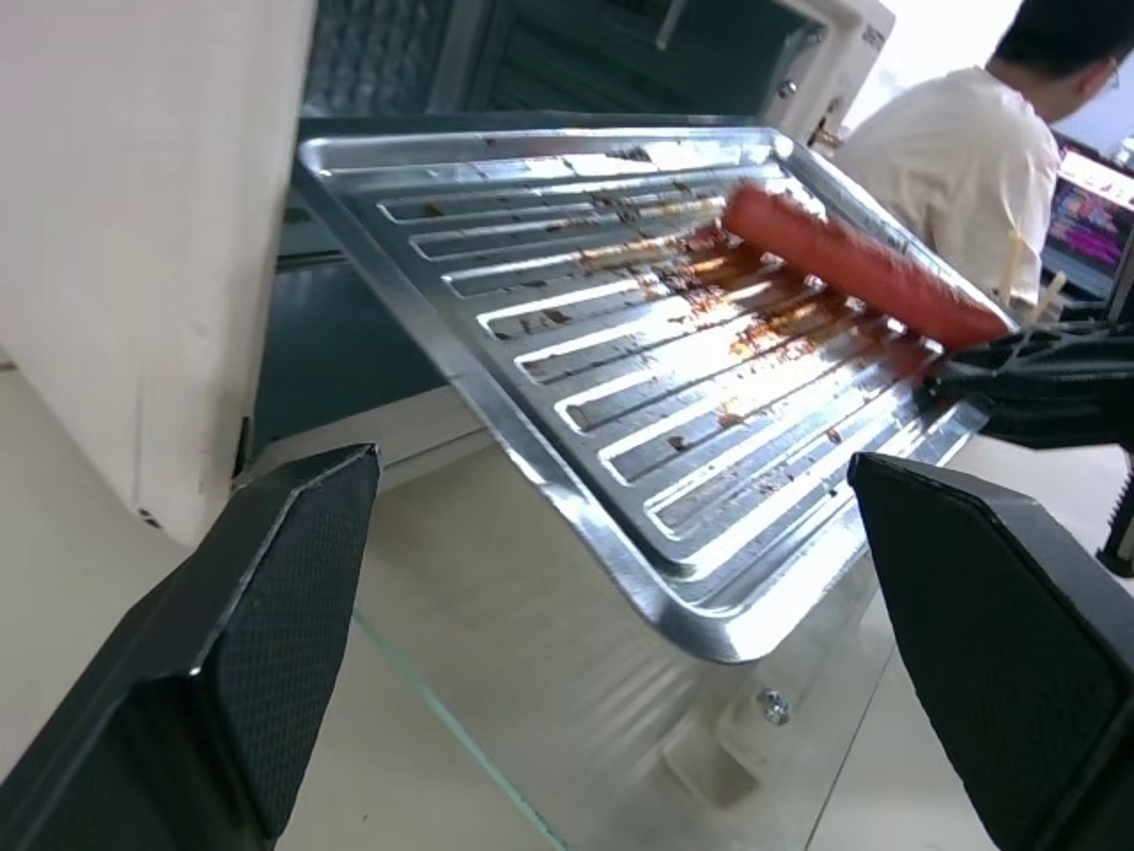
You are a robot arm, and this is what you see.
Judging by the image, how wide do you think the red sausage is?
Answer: Approximately 2.1 cm
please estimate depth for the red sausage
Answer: Approximately 26.0 cm
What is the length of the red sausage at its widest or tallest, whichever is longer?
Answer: Approximately 11.1 cm
